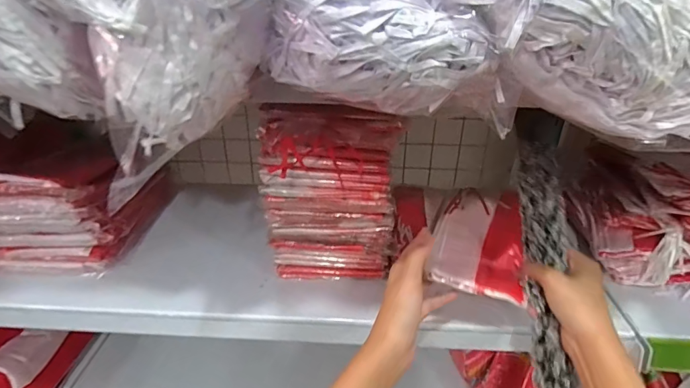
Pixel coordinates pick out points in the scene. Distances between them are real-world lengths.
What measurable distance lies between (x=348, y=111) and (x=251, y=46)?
6.14 inches

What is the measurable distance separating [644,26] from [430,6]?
0.109 m

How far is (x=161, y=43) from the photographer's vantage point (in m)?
0.236

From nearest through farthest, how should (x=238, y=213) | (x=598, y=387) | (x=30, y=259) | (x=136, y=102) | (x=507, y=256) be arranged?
1. (x=136, y=102)
2. (x=598, y=387)
3. (x=507, y=256)
4. (x=30, y=259)
5. (x=238, y=213)

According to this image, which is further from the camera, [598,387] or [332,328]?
[332,328]

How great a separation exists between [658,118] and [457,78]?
4.80 inches

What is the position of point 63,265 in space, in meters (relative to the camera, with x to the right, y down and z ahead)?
(-0.382, 0.098, 0.555)

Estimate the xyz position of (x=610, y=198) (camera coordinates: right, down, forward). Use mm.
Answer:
(392, 7, 602)

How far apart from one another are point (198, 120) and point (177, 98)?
0.076ft

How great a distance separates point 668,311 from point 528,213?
255mm

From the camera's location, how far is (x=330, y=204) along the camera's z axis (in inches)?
17.60

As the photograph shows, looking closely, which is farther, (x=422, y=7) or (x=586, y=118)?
(x=586, y=118)

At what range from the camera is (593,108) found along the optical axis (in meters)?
0.248

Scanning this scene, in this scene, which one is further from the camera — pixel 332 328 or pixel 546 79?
pixel 332 328

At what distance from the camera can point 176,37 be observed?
234 millimetres

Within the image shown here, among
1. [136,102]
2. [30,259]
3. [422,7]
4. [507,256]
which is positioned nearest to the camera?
[422,7]

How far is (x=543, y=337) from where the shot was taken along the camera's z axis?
397mm

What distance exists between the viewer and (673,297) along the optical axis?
1.735 feet

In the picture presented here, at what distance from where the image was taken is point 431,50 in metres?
0.227

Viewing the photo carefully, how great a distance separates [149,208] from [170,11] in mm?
498

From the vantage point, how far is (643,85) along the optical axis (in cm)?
22.8

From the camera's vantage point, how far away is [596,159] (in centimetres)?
67.3

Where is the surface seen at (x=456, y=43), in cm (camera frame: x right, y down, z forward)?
(6.2, -8.4, 22.6)
